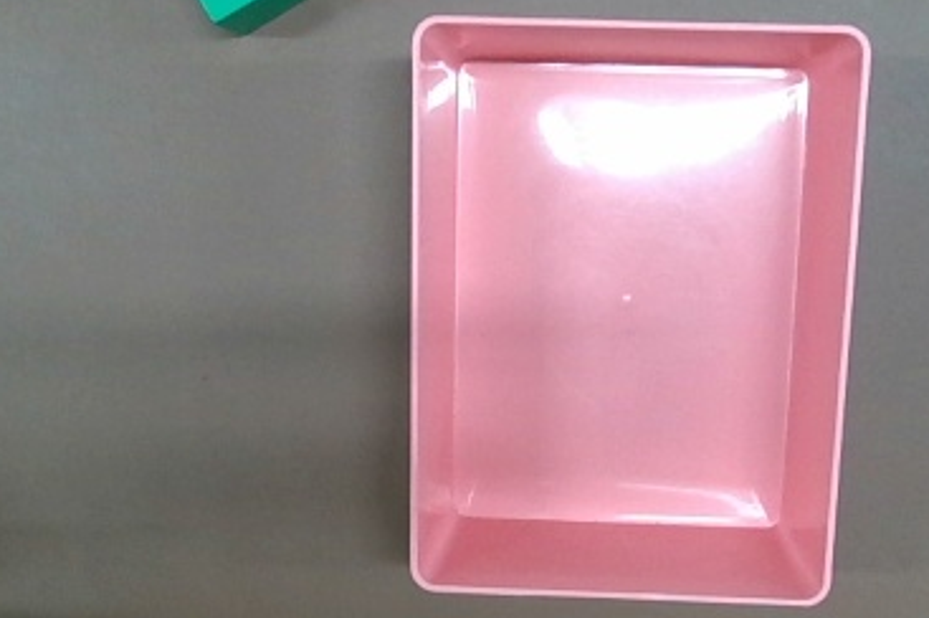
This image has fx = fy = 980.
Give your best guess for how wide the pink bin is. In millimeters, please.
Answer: 247 millimeters
